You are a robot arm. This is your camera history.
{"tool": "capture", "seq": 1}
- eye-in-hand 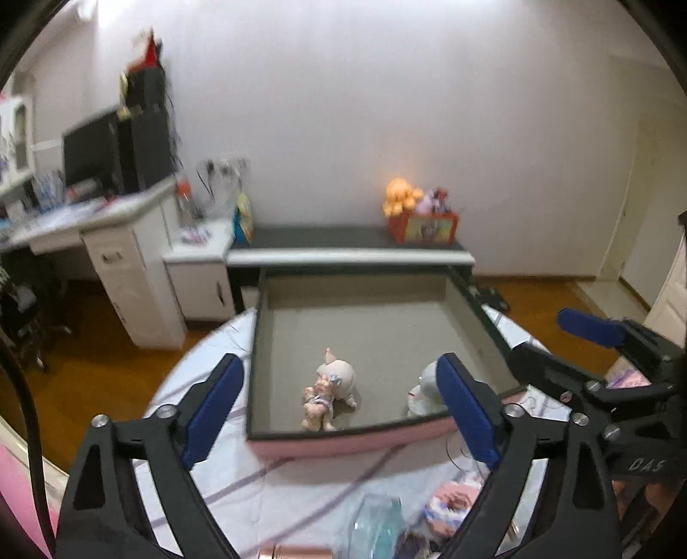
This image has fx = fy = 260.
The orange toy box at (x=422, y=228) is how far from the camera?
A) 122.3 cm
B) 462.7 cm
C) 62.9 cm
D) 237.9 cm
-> A)
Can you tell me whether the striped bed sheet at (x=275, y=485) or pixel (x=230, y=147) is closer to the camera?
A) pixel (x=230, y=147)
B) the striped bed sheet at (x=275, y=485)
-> B)
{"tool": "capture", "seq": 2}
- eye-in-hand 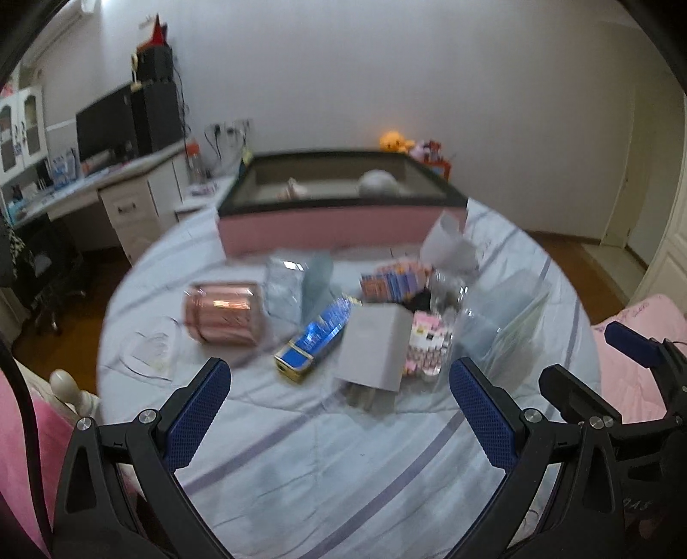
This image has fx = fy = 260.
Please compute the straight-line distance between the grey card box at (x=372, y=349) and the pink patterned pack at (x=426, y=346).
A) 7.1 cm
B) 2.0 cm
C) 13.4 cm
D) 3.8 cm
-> D)
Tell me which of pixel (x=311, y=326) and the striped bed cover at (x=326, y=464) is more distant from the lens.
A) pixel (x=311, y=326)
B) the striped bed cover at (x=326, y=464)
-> A)
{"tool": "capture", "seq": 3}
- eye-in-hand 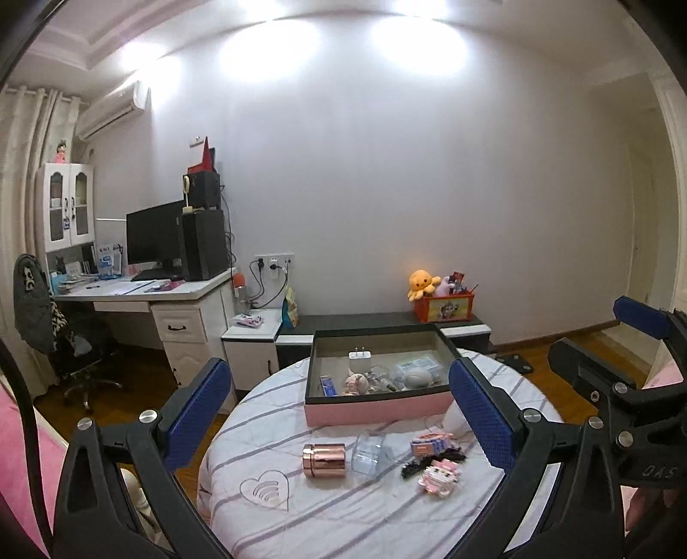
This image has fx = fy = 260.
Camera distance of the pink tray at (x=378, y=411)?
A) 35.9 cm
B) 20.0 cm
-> A)
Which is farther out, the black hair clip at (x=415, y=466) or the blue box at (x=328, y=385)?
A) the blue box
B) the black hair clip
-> A)
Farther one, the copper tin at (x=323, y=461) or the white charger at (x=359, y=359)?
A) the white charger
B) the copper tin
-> A)
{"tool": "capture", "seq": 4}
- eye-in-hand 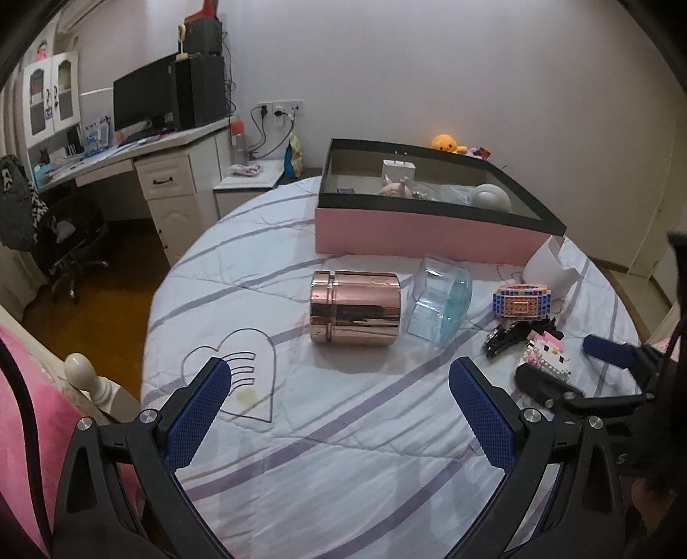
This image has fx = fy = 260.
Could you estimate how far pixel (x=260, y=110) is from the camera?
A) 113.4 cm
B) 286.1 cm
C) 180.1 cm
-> A)
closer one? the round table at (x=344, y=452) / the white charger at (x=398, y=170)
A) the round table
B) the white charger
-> A)
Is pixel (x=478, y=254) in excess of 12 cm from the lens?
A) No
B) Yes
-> B)
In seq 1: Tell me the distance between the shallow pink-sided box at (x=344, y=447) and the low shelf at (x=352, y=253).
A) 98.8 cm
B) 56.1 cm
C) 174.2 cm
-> A)
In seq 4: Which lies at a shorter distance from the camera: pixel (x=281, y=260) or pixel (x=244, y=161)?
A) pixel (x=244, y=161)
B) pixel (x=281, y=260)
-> B)
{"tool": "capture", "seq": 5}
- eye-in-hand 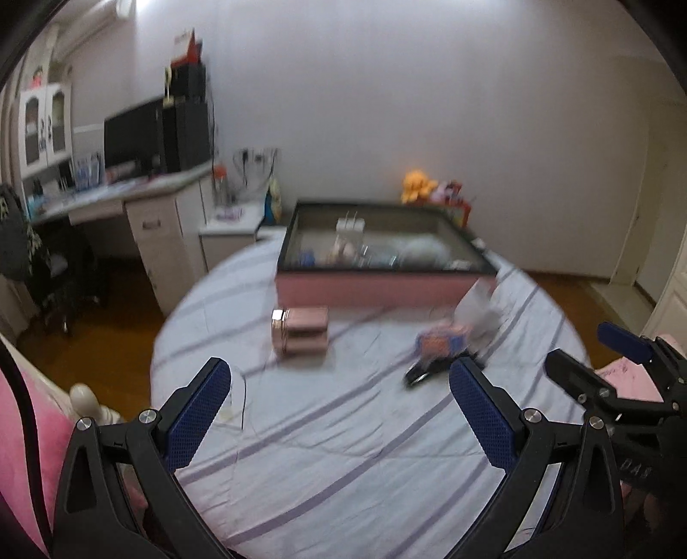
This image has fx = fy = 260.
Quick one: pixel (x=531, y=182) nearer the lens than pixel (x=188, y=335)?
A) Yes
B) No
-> B)
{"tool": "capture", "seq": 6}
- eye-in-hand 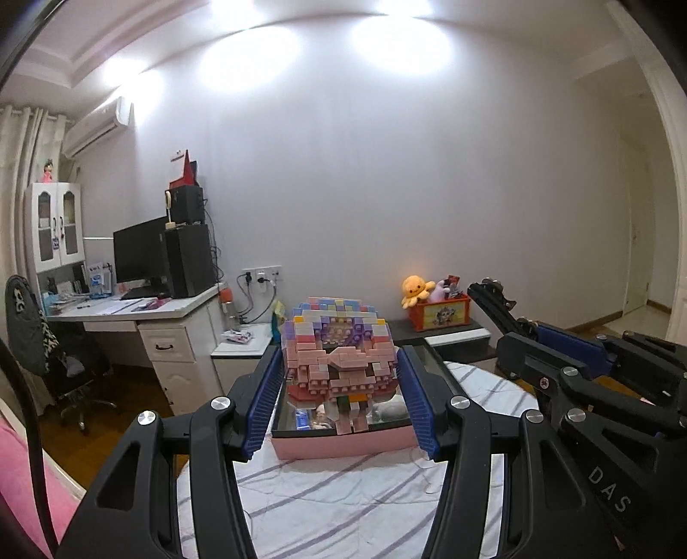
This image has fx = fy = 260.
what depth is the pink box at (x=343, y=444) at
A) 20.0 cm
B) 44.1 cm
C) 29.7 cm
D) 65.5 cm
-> C)
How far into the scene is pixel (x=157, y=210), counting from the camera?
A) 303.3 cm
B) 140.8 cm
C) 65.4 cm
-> B)
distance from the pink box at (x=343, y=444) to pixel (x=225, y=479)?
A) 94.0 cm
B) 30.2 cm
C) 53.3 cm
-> B)
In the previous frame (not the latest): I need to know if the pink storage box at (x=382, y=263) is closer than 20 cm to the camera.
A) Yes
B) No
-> B)
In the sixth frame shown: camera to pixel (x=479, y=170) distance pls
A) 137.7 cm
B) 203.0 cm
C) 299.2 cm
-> A)
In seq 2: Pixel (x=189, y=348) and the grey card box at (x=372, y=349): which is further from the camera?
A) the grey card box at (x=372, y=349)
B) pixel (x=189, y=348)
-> B)
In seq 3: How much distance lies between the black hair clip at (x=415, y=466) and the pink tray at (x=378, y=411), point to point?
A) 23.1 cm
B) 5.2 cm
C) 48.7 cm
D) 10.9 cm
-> D)
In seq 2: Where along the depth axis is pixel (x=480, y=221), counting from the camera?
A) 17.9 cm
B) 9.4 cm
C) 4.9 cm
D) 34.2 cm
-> D)
